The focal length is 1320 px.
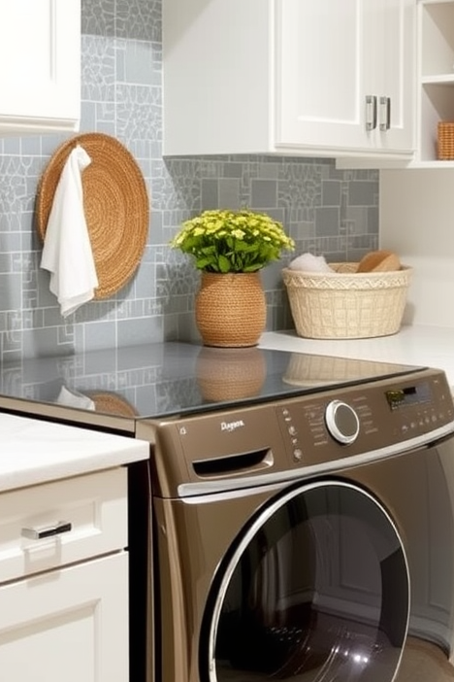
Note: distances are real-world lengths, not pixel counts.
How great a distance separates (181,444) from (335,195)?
178 cm

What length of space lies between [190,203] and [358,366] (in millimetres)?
796

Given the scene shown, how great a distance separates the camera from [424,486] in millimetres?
2660

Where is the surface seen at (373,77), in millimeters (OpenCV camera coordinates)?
(374, -671, 3360)

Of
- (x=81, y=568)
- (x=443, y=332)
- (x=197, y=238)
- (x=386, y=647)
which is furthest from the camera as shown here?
(x=443, y=332)

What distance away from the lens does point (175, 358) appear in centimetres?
295

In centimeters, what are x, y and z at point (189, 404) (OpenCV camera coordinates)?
(-7, 11, 230)

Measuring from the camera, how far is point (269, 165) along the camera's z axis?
358 centimetres

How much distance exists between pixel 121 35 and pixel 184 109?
238 millimetres

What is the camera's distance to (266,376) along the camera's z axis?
8.70 feet

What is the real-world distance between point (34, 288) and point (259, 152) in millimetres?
624

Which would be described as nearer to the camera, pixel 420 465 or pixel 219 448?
pixel 219 448

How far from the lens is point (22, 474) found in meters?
1.98

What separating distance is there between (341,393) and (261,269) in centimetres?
94

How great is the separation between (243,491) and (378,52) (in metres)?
1.54

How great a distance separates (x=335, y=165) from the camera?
3.76 metres

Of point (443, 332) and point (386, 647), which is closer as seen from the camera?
point (386, 647)

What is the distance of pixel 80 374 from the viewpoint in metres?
2.71

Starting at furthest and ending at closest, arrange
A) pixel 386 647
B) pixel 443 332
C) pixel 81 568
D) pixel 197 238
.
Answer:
pixel 443 332 > pixel 197 238 > pixel 386 647 > pixel 81 568

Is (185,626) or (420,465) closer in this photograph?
(185,626)

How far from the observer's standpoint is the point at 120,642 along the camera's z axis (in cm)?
219

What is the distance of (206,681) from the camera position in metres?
2.20

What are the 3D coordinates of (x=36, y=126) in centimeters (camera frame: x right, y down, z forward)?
(-35, -40, 243)
